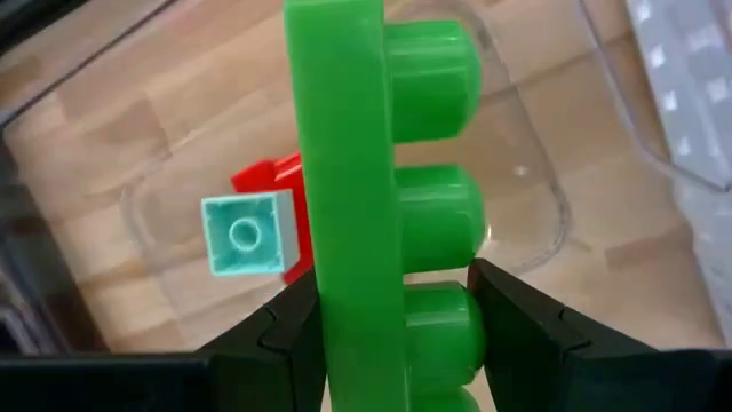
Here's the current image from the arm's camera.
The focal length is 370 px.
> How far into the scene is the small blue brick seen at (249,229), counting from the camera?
15.5 cm
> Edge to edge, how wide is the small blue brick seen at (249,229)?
3.6 cm
